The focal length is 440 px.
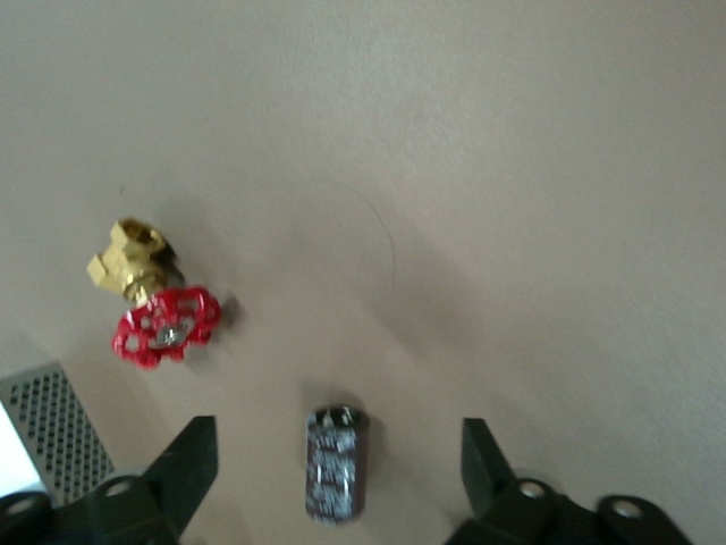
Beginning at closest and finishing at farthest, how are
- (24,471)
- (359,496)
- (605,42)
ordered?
(605,42)
(359,496)
(24,471)

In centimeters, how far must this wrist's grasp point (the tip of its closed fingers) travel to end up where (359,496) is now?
5.8

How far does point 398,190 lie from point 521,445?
0.424ft

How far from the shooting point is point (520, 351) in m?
0.20

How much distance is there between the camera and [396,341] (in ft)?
0.69

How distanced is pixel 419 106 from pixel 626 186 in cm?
9.3

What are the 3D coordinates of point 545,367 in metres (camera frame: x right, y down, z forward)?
(0.079, 0.040, 0.193)

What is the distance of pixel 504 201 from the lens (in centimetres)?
19.0

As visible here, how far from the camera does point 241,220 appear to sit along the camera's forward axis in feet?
0.74

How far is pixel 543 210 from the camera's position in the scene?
7.32 inches

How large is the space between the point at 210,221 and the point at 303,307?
6.8cm

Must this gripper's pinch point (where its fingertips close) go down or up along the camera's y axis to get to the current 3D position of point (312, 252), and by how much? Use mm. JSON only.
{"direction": "up", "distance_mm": 74}

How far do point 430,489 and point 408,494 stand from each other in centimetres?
1.1

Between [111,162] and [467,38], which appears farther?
[111,162]

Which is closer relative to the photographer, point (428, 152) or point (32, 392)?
point (428, 152)

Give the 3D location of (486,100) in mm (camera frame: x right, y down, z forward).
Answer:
(51, -76, 187)

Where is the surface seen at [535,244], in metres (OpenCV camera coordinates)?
(0.073, -0.014, 0.188)

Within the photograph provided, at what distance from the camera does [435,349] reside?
206mm

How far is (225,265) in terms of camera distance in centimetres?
23.2

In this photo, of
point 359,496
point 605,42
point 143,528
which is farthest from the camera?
point 359,496

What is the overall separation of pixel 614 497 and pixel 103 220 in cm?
26.9

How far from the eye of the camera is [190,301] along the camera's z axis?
208 mm

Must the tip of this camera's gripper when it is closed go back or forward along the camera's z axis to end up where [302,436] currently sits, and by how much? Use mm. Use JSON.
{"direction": "forward", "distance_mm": 67}

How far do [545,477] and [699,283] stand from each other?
10.5 centimetres

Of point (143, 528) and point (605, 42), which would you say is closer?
point (143, 528)

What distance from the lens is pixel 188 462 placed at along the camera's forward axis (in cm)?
12.8

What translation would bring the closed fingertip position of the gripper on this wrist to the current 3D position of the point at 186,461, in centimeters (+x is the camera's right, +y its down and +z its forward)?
(-4.2, -0.9, -3.8)
